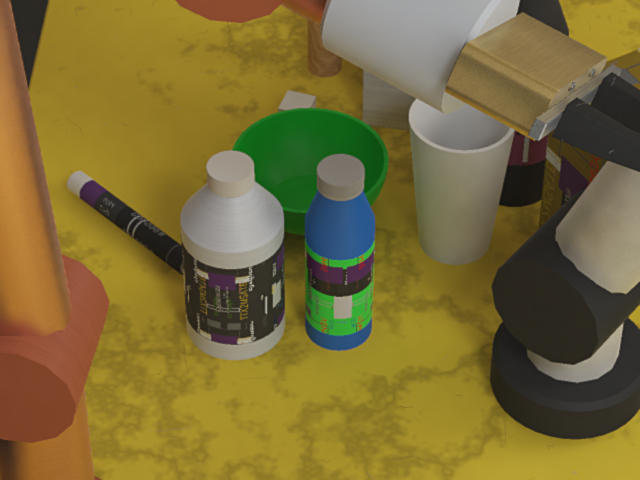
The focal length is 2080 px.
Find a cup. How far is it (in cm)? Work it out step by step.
Position in the image: (457, 179)
Endpoints: (414, 175), (500, 193)
Size in pixels = √((500 - 414)² + (193 - 175)²) = 88 px
Physical size ≈ 6.0 cm
Distance = focal length · physical size / size in pixels = 2080 · 6.0 / 88 = 141.8 cm
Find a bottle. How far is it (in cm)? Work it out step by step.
Position in the image: (339, 257)
Endpoints: (305, 252), (373, 252)
Size in pixels = 373 - 305 = 68 px
Physical size ≈ 4.4 cm
Distance = focal length · physical size / size in pixels = 2080 · 4.4 / 68 = 134.6 cm
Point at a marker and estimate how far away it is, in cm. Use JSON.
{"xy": [127, 219], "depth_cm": 146.8}
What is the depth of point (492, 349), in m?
1.36
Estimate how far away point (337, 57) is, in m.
1.60
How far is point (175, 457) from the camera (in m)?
1.33
